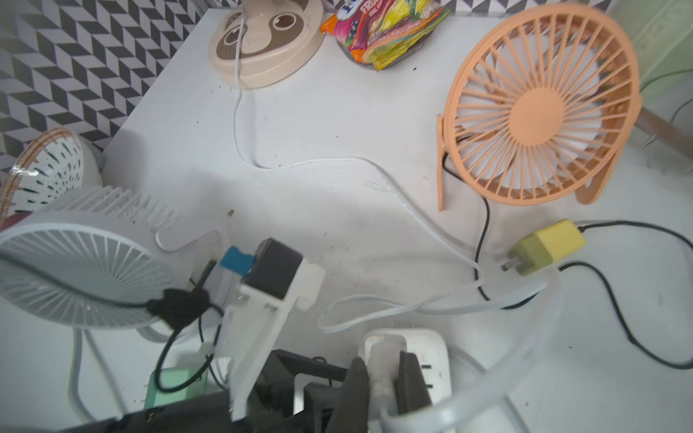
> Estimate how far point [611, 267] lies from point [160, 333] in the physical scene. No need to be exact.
0.46 metres
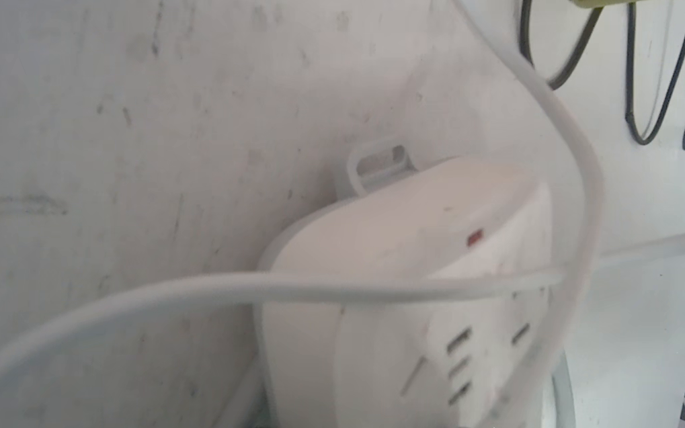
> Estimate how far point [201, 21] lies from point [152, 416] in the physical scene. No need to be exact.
0.07 metres
